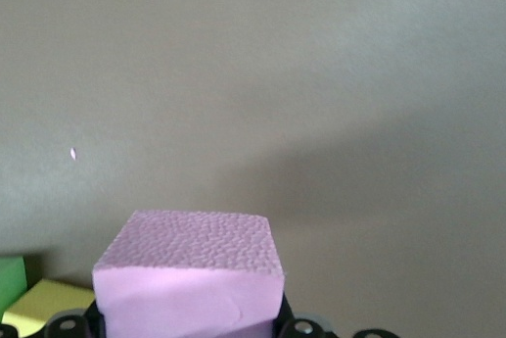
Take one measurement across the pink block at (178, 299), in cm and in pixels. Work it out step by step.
True span ≈ 5.7 cm
Opposite edges: (97, 299), (280, 300)
Span in pixels = √((280 - 97)² + (300 - 299)²) = 183 px
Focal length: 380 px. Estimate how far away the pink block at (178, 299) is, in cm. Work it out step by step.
Distance from the camera = focal length · true span / span in pixels = 380 · 5.7 / 183 = 11.8 cm
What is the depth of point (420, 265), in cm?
32.5
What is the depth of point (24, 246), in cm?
31.7
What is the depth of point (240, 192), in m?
0.32
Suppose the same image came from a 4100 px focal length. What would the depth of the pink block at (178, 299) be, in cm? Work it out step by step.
Distance from the camera = focal length · true span / span in pixels = 4100 · 5.7 / 183 = 127.7 cm
